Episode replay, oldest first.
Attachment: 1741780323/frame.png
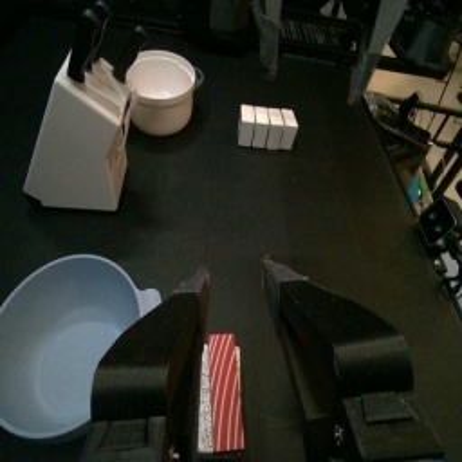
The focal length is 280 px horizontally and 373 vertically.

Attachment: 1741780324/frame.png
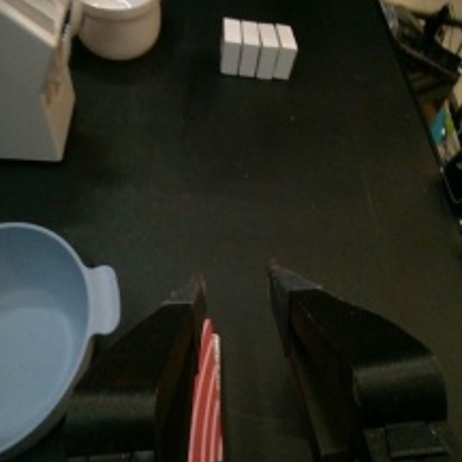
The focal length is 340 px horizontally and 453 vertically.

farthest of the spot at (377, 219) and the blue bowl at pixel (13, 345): The spot at (377, 219).
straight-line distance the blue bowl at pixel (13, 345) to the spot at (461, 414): 14.3 in.
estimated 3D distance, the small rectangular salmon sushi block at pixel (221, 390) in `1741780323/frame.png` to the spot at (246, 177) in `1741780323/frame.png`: 9.7 in.
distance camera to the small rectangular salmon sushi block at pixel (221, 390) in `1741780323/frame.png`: 9.9 in.
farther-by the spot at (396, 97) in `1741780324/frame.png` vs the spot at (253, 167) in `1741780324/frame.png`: 3.6 in.
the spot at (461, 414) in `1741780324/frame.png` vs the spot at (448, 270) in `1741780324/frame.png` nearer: The spot at (461, 414) in `1741780324/frame.png`.
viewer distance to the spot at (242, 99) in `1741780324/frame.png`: 16.1 in.
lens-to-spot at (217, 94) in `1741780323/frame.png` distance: 20.9 in.
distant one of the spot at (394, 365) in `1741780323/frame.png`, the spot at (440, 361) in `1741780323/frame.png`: The spot at (440, 361) in `1741780323/frame.png`.
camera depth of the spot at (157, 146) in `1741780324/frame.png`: 14.1 in.
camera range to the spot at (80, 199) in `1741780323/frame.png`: 13.8 in.
